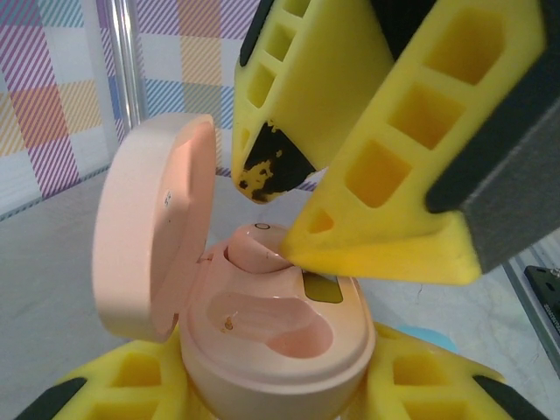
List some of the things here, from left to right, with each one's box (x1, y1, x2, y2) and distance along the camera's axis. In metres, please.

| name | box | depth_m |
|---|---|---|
| pink wireless earbud | [227, 223, 292, 274] | 0.082 |
| light blue object | [396, 326, 458, 354] | 0.318 |

